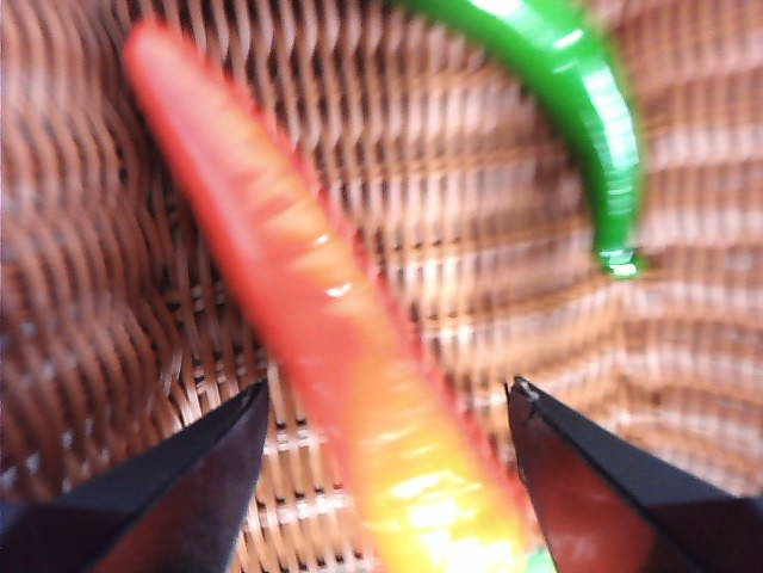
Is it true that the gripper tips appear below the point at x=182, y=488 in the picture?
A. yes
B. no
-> B
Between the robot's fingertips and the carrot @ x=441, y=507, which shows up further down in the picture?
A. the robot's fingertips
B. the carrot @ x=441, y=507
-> B
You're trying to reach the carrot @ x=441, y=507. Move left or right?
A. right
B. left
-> A
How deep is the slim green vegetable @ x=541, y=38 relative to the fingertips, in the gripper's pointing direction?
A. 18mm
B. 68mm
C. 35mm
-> C
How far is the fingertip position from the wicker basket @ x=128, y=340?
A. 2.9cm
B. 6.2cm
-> B
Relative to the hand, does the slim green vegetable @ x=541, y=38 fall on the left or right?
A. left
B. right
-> B
